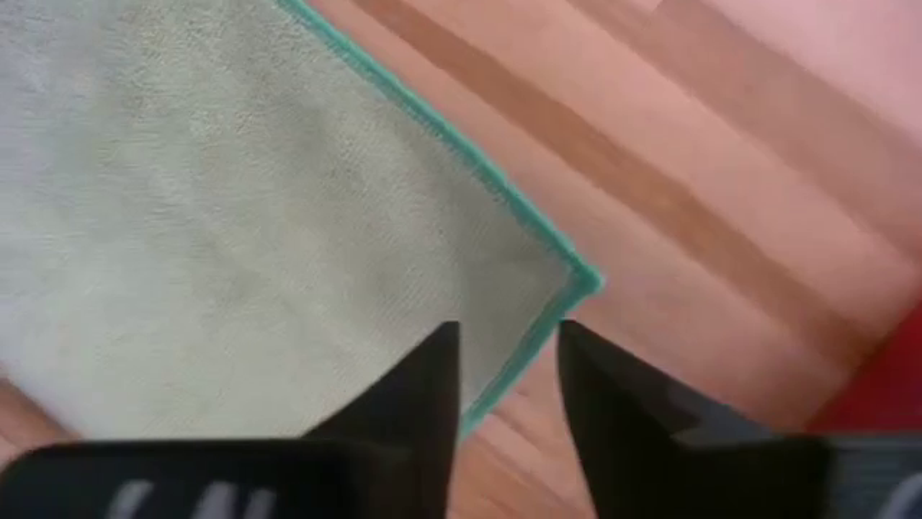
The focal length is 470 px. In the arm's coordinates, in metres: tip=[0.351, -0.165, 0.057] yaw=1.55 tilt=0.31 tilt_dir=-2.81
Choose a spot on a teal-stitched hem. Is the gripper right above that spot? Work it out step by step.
Teal-stitched hem: pixel (584, 283)
Going straight down, the gripper lands at: (518, 300)
Gap right in the image ≈ 0.024 m
Gap up in the image ≈ 0.006 m
Image right, in the arm's axes = (cos(yaw), sin(yaw)) = (cos(1.55), sin(1.55)) = (0.021, 1.000)
Image up, in the arm's axes = (-sin(yaw), cos(yaw)) = (-1.000, 0.021)
Move = gap right * image right + gap up * image up = 0.024 * (0.021, 1.000) + 0.006 * (-1.000, 0.021) = (-0.005, 0.024) m
New position = tip + move = (0.351, -0.165) + (-0.005, 0.024) = (0.346, -0.141) m
Length of the move = sqrt((-0.005)^2 + 0.024^2) = 0.025 m
Lined up (within 0.02 m)? 0.025 >= 0.02, so no
